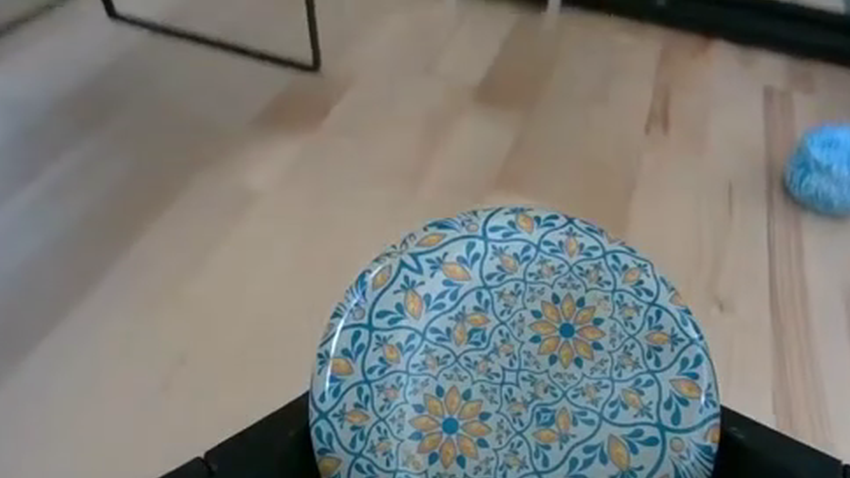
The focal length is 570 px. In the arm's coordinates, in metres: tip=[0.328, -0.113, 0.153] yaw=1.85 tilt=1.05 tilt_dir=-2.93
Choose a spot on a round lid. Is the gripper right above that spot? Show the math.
Round lid: pixel (517, 406)
Where the gripper would land: (500, 414)
Error right in the image ≈ -0.003 m
Error up in the image ≈ -0.013 m
Image right, in the arm's axes = (cos(yaw), sin(yaw)) = (cos(1.85), sin(1.85)) = (-0.276, 0.961)
Image up, in the arm's axes = (-sin(yaw), cos(yaw)) = (-0.961, -0.276)
Move = error right · image right + error up · image up = -0.003 · (-0.276, 0.961) + (-0.013) · (-0.961, -0.276) = (0.013, 0.001) m
New position = tip + move = (0.328, -0.113) + (0.013, 0.001) = (0.341, -0.112) m
Distance to move = √(0.013² + 0.001²) = 0.013 m
Lined up (within 0.02 m)? 0.013 < 0.02, so yes
